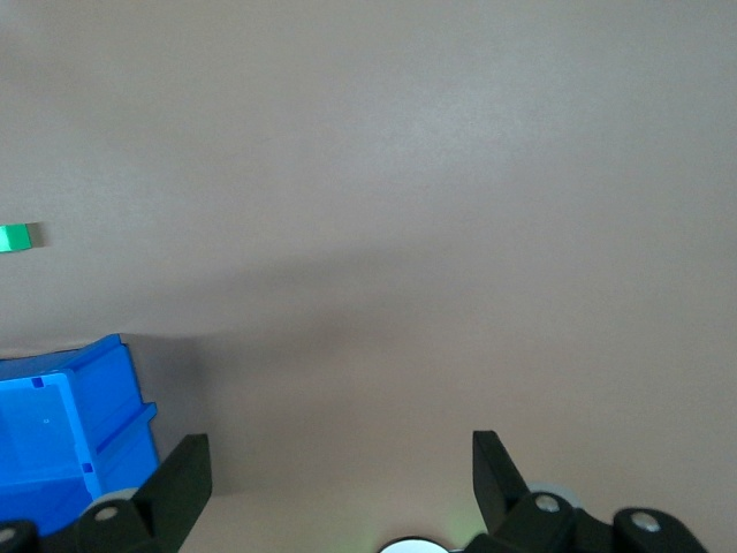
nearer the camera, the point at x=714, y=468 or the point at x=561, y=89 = point at x=561, y=89
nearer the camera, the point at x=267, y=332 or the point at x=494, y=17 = point at x=494, y=17
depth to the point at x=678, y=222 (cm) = 58
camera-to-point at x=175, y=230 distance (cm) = 62
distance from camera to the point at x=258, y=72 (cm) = 57
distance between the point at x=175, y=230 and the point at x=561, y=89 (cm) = 54
